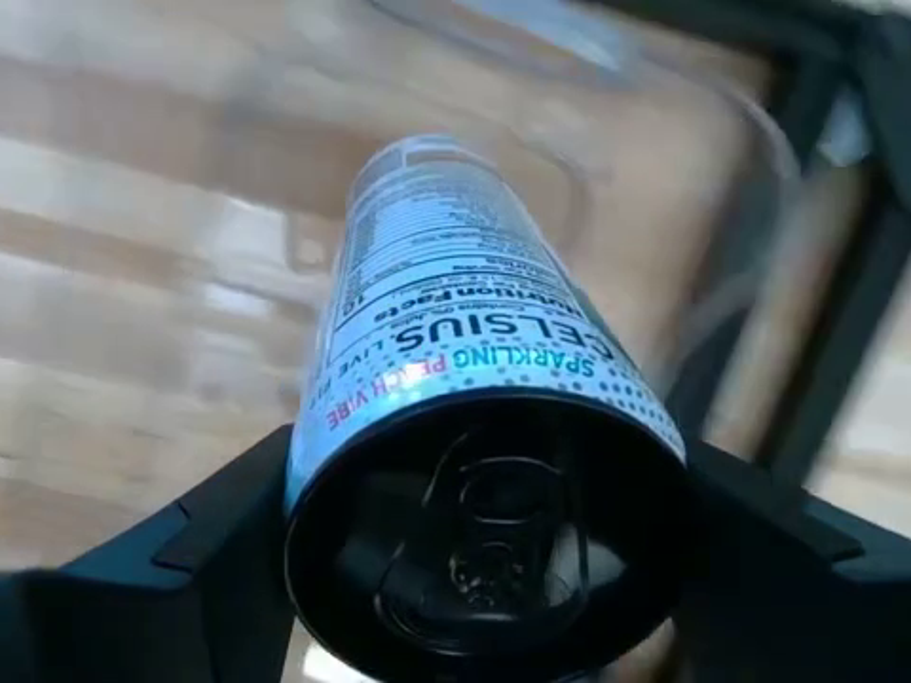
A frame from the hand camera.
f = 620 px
### How close are the fingertips to the can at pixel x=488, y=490, distance-wise?
3.2 centimeters.

